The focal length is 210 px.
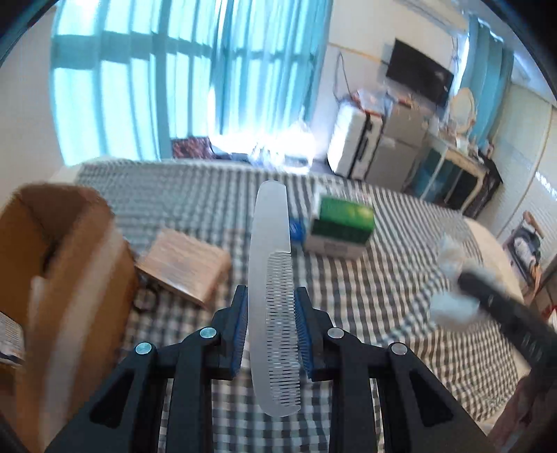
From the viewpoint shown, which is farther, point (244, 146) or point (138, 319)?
point (244, 146)

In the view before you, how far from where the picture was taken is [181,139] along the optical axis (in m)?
1.316

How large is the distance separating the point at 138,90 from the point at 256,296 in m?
1.033

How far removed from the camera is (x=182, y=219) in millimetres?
316

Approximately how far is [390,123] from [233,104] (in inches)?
52.15

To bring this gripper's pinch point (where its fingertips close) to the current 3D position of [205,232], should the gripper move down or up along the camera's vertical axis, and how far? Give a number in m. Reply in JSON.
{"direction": "up", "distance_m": 0.042}

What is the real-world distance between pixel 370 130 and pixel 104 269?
1.627m

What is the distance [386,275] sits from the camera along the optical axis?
291mm

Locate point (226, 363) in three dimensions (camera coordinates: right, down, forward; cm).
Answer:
(-1.5, 4.4, 6.5)

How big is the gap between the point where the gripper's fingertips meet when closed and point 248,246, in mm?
172

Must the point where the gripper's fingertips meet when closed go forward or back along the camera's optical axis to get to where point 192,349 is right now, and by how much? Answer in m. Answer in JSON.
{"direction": "back", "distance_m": 0.065}

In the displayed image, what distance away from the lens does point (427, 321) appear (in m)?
0.233

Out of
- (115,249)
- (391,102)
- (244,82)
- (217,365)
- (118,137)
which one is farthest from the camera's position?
(244,82)

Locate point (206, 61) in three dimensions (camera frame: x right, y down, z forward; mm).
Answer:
(-489, -1373, 1192)

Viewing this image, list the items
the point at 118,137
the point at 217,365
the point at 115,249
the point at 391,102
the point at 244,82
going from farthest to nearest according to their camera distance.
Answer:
the point at 244,82
the point at 391,102
the point at 118,137
the point at 115,249
the point at 217,365

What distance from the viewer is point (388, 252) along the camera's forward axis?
0.321 m

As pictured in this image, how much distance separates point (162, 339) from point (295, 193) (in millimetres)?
319

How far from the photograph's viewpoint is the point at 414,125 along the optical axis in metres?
1.181

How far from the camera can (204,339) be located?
0.237 feet

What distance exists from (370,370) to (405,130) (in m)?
1.749

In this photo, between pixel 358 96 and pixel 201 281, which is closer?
pixel 201 281

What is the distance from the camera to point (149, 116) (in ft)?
2.621

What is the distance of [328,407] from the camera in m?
0.166

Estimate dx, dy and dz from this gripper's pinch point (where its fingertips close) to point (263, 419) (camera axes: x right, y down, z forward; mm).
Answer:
(-5, 145, 25)

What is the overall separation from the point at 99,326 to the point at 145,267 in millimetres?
96

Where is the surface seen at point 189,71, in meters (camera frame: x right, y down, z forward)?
(-0.545, -1.132, 1.060)

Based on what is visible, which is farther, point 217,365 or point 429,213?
point 429,213
